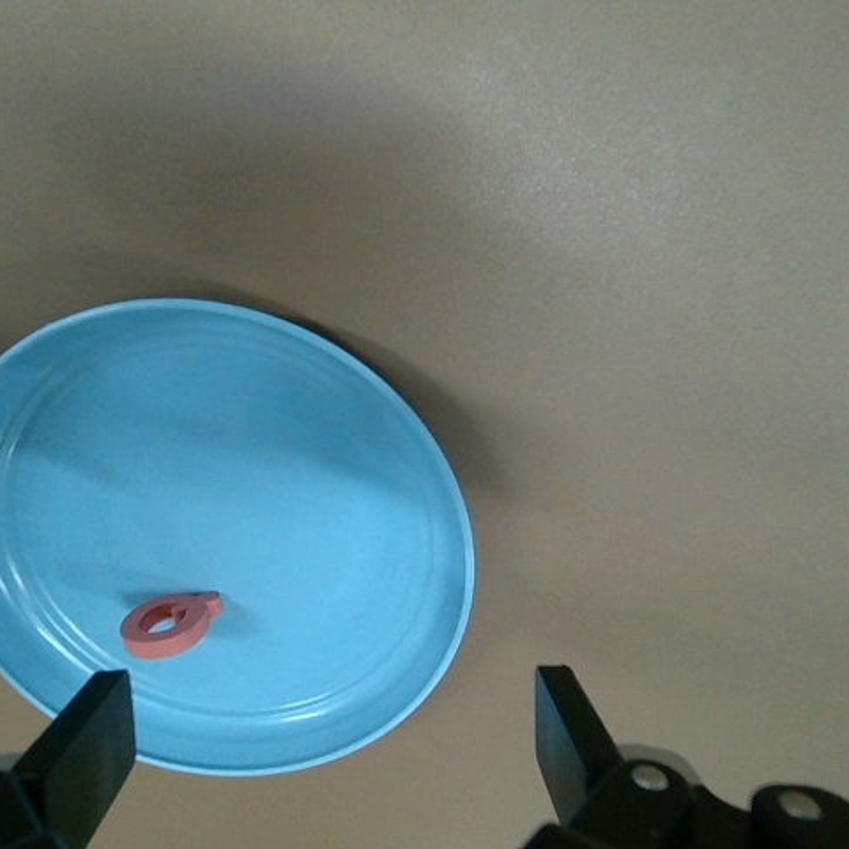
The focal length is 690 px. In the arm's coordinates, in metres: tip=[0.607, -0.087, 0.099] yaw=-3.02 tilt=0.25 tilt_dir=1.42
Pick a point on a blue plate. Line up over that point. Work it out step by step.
Blue plate: pixel (154, 450)
Where the gripper would land: (366, 497)
Error right in the image: about -0.078 m
Error up in the image: about 0.018 m
Image right, in the arm's axes = (cos(yaw), sin(yaw)) = (cos(-3.02), sin(-3.02)) = (-0.993, -0.121)
Image up, in the arm's axes = (-sin(yaw), cos(yaw)) = (0.121, -0.993)
Move = error right * image right + error up * image up = -0.078 * (-0.993, -0.121) + 0.018 * (0.121, -0.993) = (0.080, -0.008) m
Target = tip + move = (0.607, -0.087) + (0.080, -0.008) = (0.687, -0.095) m
Length of the move = sqrt(0.080^2 + (-0.008)^2) = 0.080 m
Lined up already (within 0.02 m)? 0.080 >= 0.02, so no
